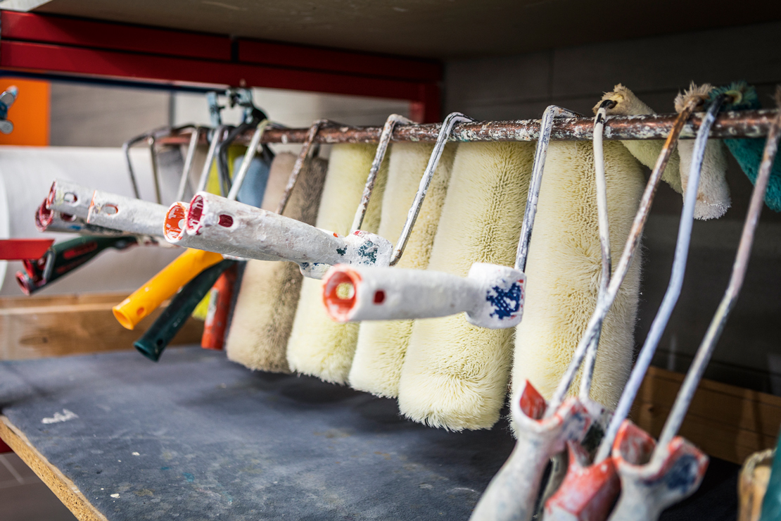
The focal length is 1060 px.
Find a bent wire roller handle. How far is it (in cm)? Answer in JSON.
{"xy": [622, 262], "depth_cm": 63.6}
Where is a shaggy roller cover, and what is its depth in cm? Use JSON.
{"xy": [461, 241], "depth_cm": 82.0}
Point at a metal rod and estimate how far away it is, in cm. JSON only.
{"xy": [669, 293], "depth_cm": 61.4}
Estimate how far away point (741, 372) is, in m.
1.10
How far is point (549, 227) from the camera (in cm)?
76.5
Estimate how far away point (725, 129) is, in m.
0.65
